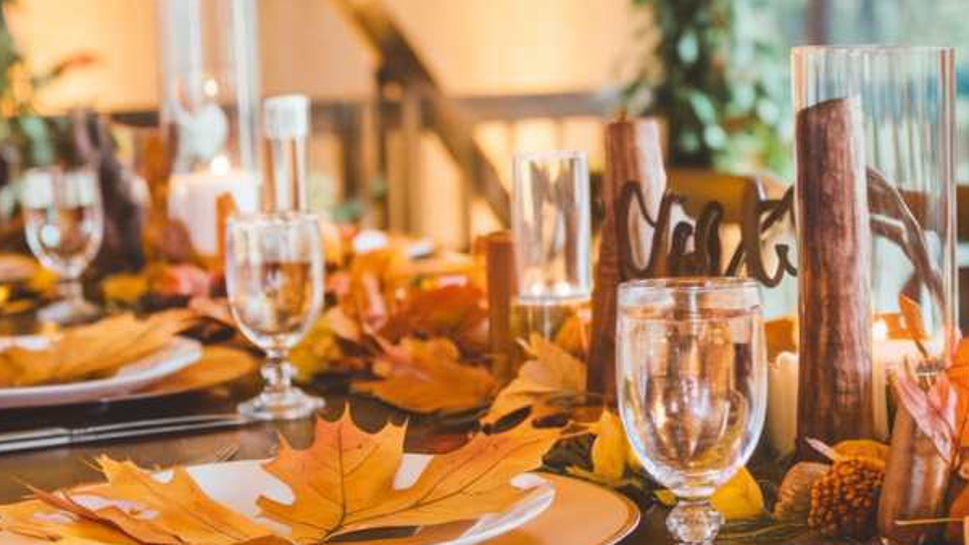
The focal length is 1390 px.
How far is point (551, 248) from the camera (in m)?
1.01
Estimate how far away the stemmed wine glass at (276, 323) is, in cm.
102.8
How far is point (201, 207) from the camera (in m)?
1.67
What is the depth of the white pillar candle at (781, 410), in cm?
81.9
